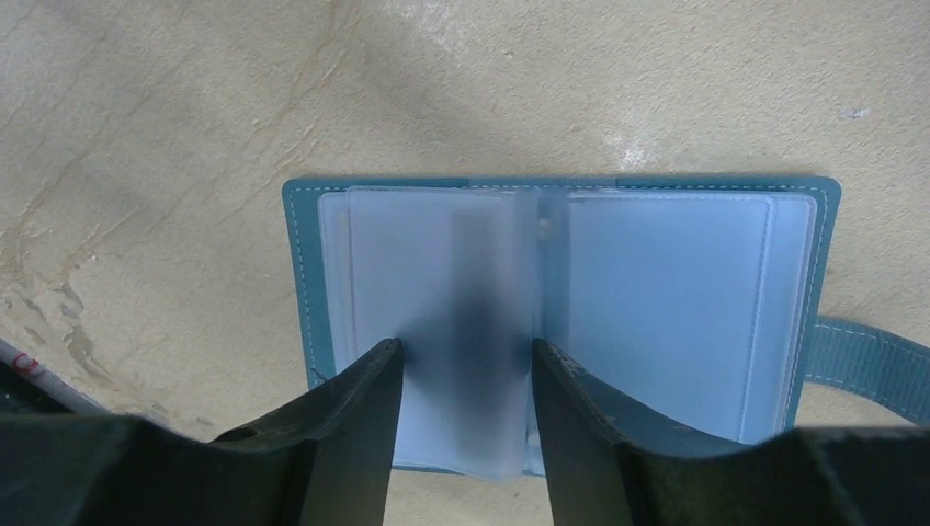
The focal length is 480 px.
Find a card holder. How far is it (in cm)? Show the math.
Location: (647, 276)
Edges: (331, 333), (798, 333)
Apparent size = 798 - 331 = 467 px
True size: about 13.9 cm
Depth = focal length * true size / apparent size = 480 * 13.9 / 467 = 14.3 cm
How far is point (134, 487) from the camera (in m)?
0.033
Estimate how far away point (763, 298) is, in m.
0.130
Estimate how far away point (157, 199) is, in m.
0.159
